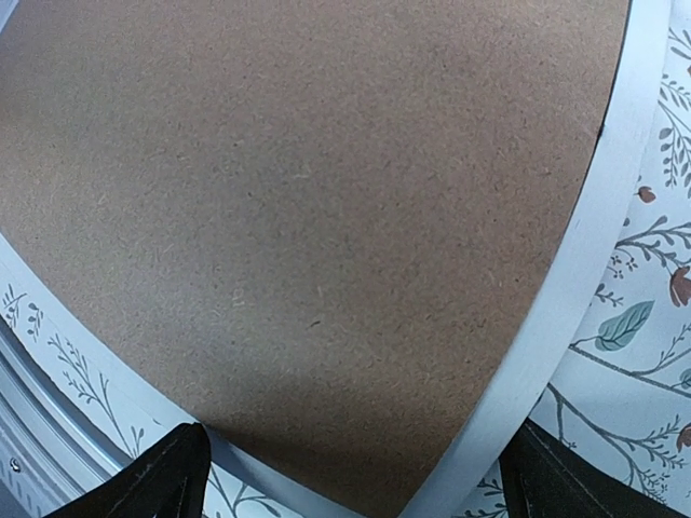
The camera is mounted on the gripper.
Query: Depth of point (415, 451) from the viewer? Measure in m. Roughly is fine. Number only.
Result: 0.08
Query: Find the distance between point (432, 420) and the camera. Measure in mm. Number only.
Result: 82
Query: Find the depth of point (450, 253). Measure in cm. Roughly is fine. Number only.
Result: 8
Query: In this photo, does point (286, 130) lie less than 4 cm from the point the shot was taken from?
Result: no
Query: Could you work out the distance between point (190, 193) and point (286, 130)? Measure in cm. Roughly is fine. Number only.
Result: 3
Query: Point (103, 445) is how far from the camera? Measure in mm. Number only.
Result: 122
